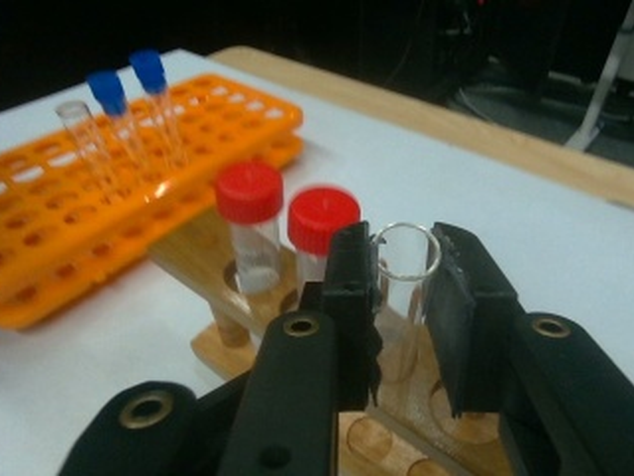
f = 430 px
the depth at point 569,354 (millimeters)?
58 millimeters
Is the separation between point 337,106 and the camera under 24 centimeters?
no
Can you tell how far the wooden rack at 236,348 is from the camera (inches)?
8.8 inches
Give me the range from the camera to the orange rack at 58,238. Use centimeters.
24.7 centimeters
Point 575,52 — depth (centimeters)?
180.1 centimeters
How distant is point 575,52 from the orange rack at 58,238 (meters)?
2.181 meters
